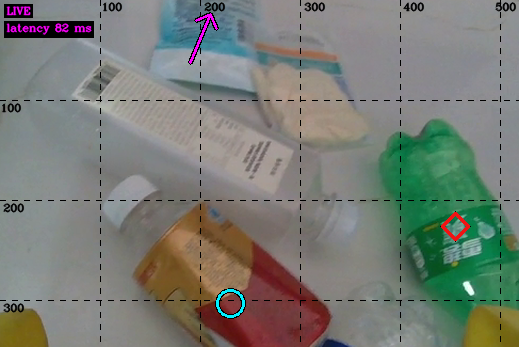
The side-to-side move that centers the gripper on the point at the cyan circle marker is 1 cm to the left.
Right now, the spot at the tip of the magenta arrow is 30 cm from the gripper tips.
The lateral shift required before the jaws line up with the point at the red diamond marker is 12 cm to the right.
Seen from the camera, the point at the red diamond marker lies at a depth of 24 cm.
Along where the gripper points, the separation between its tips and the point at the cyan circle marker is 8 cm.
